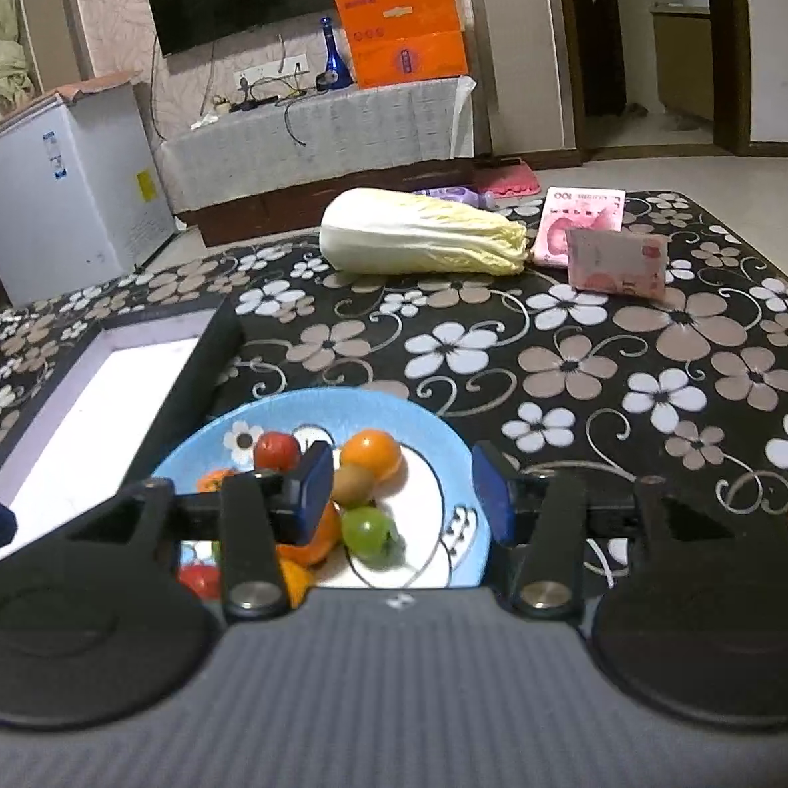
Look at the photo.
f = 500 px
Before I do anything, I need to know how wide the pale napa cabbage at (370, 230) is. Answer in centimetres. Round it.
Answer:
7 cm
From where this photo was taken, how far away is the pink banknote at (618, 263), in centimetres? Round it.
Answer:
38 cm
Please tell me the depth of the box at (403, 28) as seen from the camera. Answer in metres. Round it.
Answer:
1.49 m
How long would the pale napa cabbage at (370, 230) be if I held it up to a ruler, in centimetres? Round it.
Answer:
20 cm
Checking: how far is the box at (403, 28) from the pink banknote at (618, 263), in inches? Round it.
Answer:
59 in
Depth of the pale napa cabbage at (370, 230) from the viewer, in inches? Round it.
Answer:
18 in
